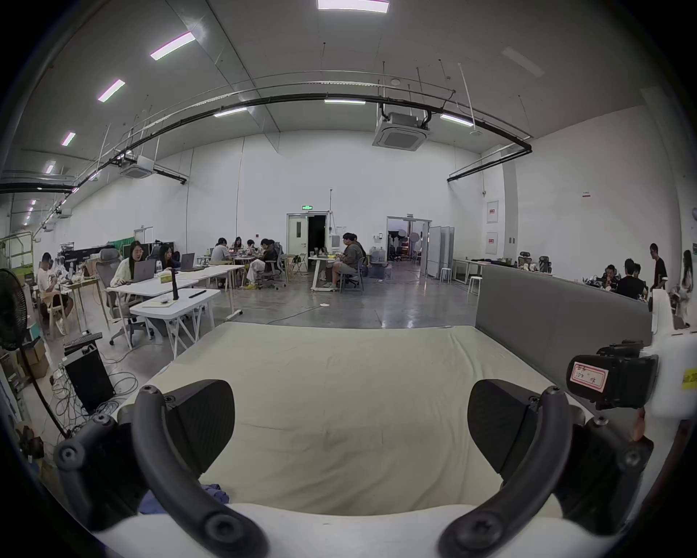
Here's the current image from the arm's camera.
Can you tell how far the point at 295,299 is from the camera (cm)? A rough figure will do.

385

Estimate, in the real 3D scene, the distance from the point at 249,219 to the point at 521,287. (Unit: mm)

7626

